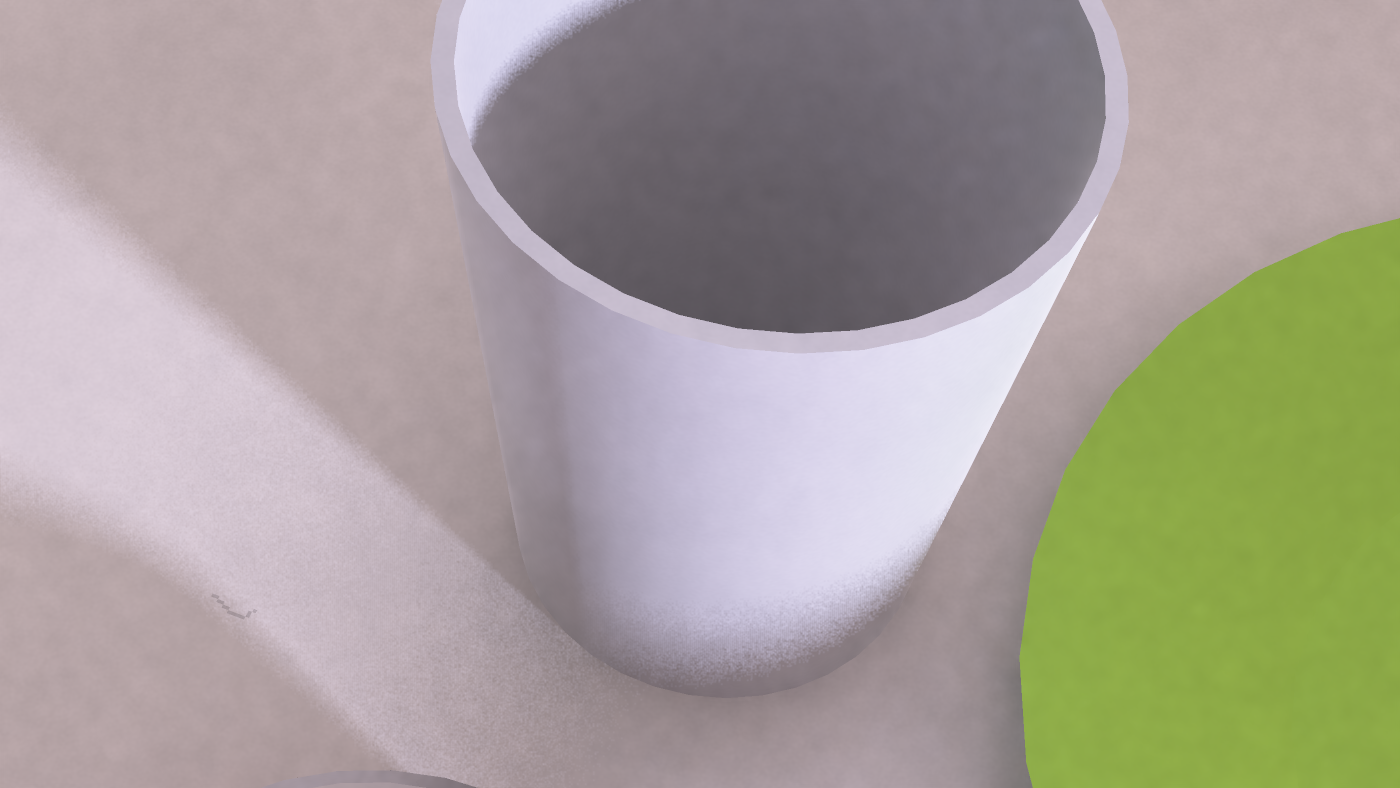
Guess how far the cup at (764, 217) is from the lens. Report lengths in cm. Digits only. 49.0
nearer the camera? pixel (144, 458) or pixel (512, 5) pixel (512, 5)
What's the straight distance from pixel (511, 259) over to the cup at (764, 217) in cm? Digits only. 9.9
